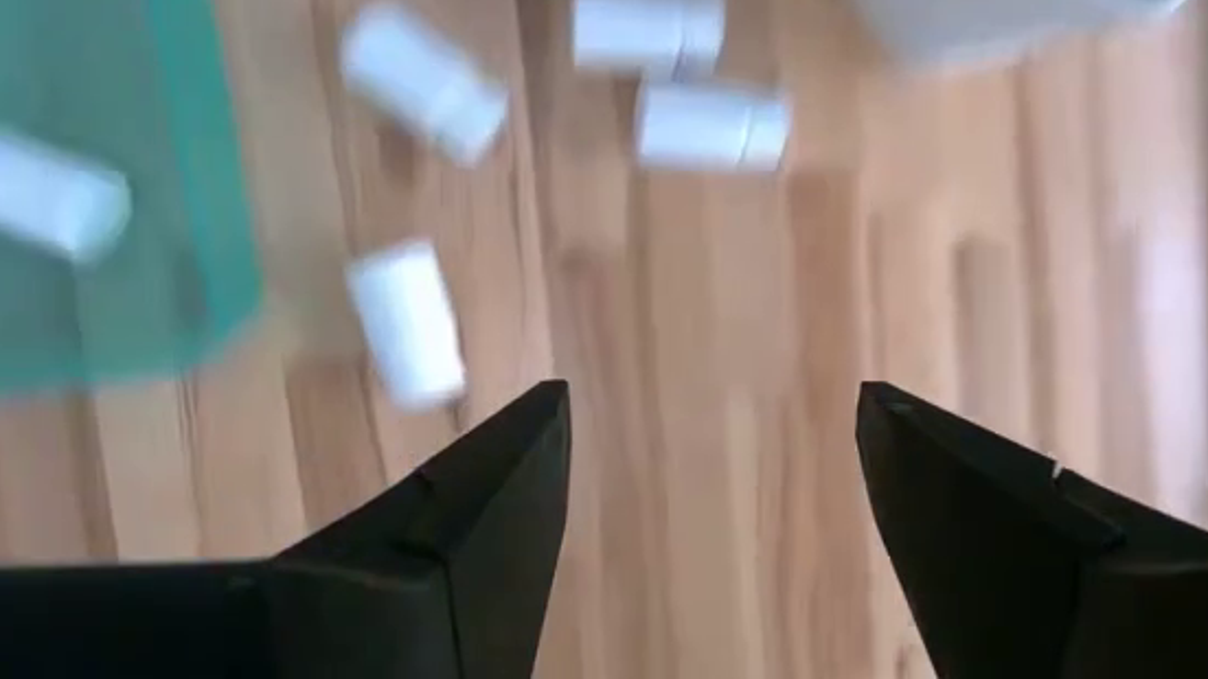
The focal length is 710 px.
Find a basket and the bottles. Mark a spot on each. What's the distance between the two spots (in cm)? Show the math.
Basket: at (75, 307), depth ≈ 33.4 cm
Bottles: at (408, 318), depth ≈ 32.3 cm
Difference across the image ≈ 16.4 cm
Depth difference = 33.4 - 32.3 = 1.1 cm
Straight-line distance = √(difference across the image² + depth difference²) = √(16.4² + 1.1²) = 16.4 cm
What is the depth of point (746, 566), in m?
0.390
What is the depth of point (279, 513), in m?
0.354
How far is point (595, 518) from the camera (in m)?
0.377
